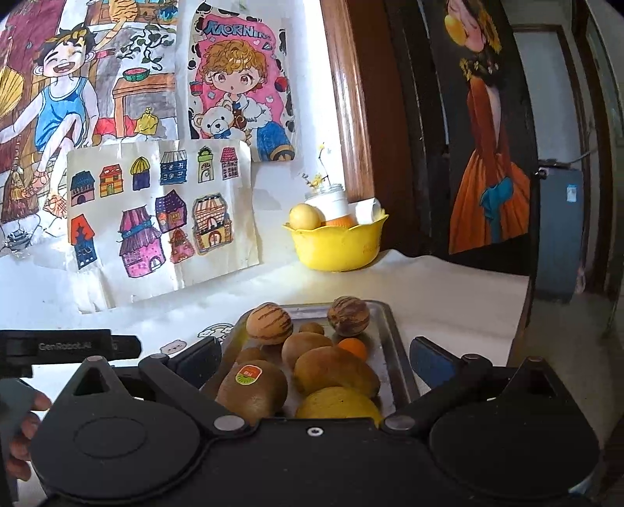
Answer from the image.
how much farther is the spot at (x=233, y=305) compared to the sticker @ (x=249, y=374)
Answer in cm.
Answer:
~25.8 cm
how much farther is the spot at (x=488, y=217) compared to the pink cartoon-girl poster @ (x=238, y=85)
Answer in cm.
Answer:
~41.9 cm
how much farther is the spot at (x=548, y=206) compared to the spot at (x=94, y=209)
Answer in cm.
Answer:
~85.1 cm
